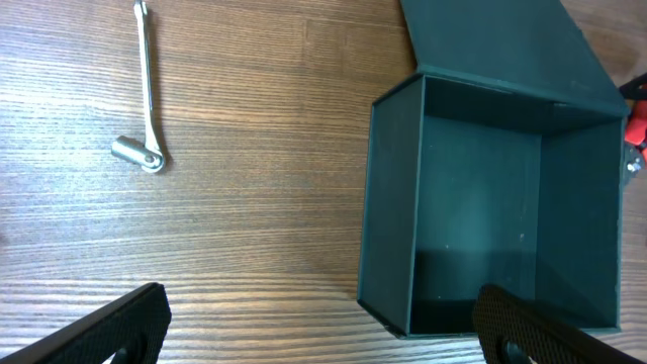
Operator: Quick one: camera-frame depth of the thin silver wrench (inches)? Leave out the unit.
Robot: 9.4
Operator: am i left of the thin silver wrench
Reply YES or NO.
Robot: NO.
